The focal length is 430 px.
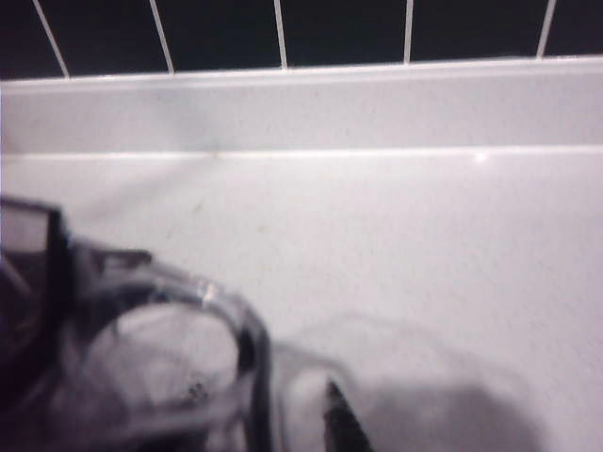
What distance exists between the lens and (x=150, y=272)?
0.703 feet

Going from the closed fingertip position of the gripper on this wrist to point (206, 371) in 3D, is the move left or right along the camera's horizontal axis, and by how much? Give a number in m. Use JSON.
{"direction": "left", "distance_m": 0.029}

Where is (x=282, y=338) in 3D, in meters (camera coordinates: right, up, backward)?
(-0.010, -0.047, -0.179)

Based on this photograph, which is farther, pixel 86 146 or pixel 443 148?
pixel 86 146

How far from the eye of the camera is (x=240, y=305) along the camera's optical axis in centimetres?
19.5

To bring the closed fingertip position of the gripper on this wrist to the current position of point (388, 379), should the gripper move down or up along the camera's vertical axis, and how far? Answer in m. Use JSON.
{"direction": "down", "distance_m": 0.020}

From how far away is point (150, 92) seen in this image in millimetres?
288

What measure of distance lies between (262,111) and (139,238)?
0.374ft

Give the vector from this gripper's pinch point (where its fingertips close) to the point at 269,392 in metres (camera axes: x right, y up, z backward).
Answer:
(-0.005, -0.024, -0.062)

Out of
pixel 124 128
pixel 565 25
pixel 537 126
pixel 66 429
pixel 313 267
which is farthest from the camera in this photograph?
pixel 124 128

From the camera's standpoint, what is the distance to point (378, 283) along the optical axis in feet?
0.652

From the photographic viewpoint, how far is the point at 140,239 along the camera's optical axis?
242 mm

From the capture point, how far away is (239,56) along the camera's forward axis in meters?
0.278

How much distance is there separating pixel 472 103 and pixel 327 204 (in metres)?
0.110

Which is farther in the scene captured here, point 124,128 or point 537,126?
point 124,128

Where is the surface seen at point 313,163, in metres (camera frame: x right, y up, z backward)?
(0.004, 0.042, -0.293)

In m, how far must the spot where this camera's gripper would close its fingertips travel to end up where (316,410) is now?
0.064

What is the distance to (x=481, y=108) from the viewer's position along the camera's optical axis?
10.47 inches

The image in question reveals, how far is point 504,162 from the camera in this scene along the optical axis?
0.272m

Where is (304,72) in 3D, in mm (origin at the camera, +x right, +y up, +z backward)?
(-1, 98, -276)

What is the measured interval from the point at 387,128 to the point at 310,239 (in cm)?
10.2

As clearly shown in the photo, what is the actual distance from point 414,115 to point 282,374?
18.4cm

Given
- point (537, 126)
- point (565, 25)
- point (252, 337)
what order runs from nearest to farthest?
1. point (252, 337)
2. point (565, 25)
3. point (537, 126)

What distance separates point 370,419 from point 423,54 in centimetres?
21.2

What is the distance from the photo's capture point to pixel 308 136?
0.292 m

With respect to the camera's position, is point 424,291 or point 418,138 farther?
point 418,138

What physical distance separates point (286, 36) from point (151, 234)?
146 millimetres
